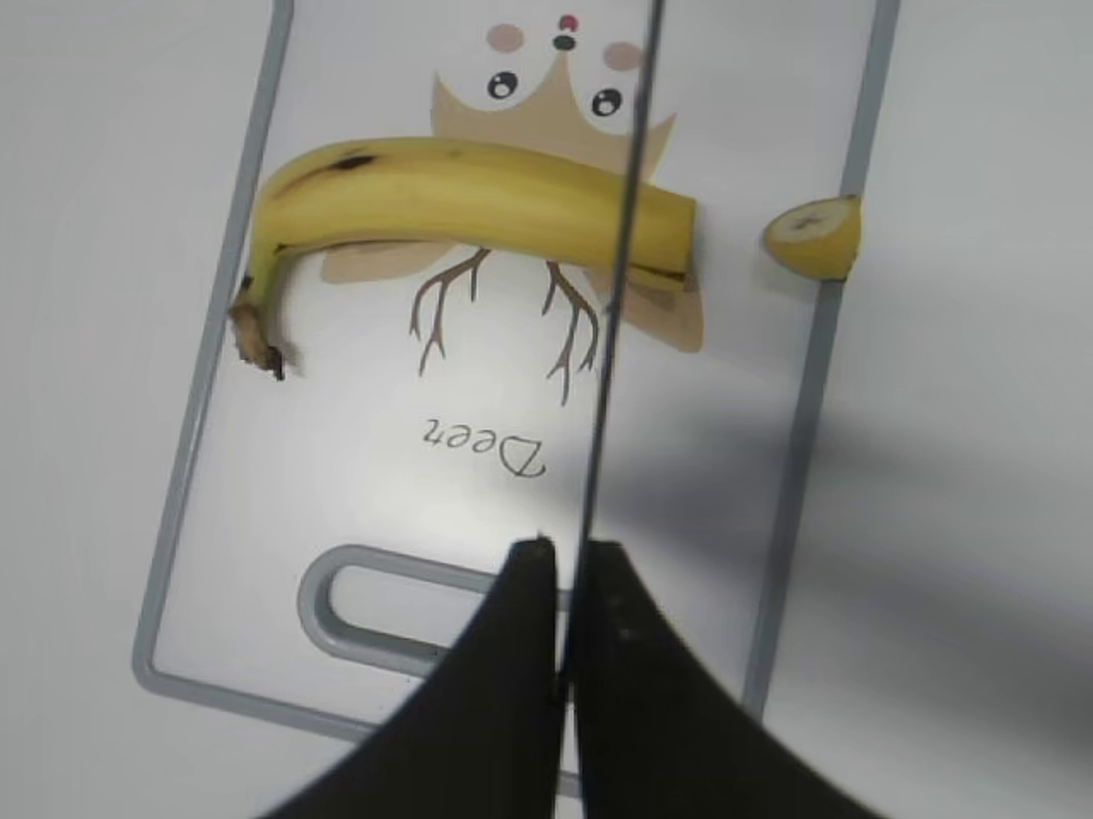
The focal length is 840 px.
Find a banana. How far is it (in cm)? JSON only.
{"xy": [813, 238], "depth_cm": 27.0}
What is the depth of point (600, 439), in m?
0.30
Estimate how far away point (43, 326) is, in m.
0.33
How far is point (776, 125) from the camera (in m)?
0.30
